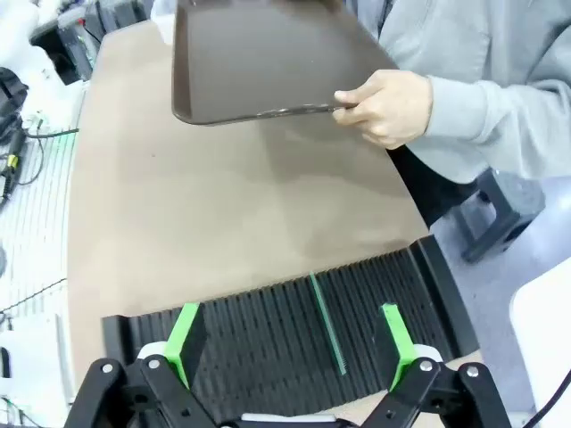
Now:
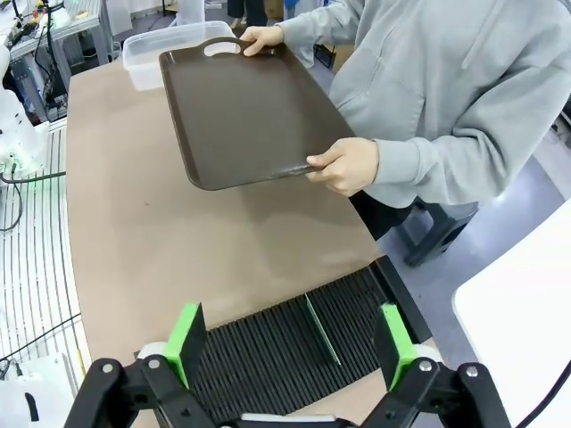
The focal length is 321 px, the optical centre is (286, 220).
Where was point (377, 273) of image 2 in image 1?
[419, 258]
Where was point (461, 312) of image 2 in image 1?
[520, 322]
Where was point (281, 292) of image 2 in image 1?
[291, 268]
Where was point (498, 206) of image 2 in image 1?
[564, 207]
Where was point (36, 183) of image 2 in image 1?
[61, 139]
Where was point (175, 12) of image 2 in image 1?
out of view
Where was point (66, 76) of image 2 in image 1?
hidden
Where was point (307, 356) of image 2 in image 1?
[309, 355]
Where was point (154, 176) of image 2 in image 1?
[168, 126]
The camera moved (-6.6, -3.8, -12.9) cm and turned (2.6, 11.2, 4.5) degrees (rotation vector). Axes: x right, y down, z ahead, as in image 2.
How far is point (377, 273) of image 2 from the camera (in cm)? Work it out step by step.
In image 1: (419, 258)
Lens distortion: too large to triangulate
Depth by eye ≈ 58.1 cm
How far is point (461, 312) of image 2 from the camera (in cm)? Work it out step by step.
In image 1: (520, 322)
Lens distortion: too large to triangulate
Depth by eye ≈ 59.5 cm
